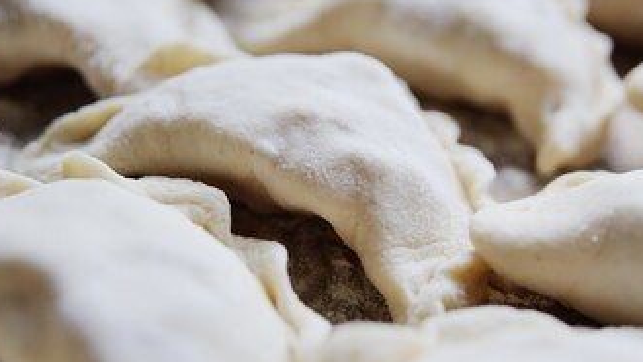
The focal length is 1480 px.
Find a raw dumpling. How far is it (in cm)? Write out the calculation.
Location: (307, 159)
Edges: (92, 104), (468, 218)
Size in pixels = √((468 − 92)² + (218 − 104)²) = 393 px
True size ≈ 6.8 cm
Distance from the camera = focal length × true size / size in pixels = 1480 × 6.8 / 393 = 25.6 cm
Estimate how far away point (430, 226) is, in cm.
25.1
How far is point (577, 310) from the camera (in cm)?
24.5
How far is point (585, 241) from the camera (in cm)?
23.7
